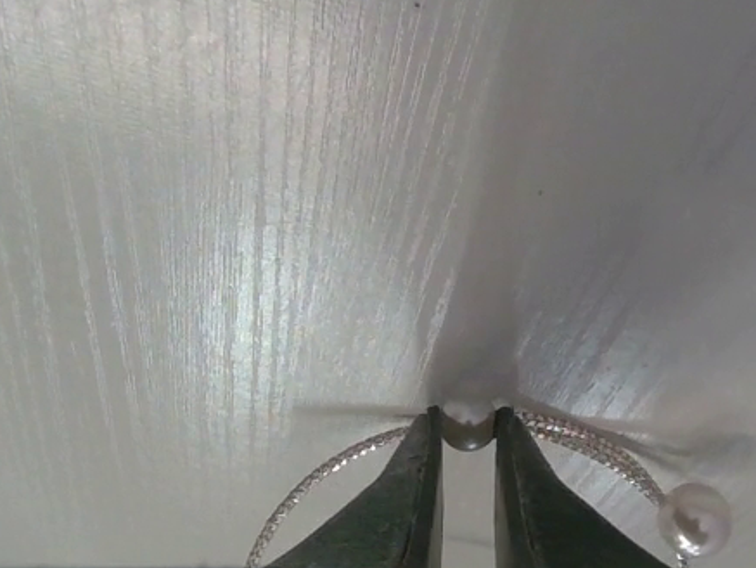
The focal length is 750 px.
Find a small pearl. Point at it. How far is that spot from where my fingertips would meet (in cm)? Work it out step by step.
Where the fingertips would meet: at (470, 426), depth ≈ 14.9 cm
Small pearl: at (694, 518), depth ≈ 17.9 cm
Ahead = object depth − fingertip depth = 17.9 − 14.9 = 3.0 cm
Right of the fingertips ≈ 5.3 cm
Down from the fingertips ≈ 2.6 cm
Straight-line distance = √(ahead² + right² + down²) = √(3.0² + 5.3² + 2.6²) = 6.6 cm
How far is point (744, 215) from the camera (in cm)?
11.2
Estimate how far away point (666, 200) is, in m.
0.110
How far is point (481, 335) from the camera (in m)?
0.134
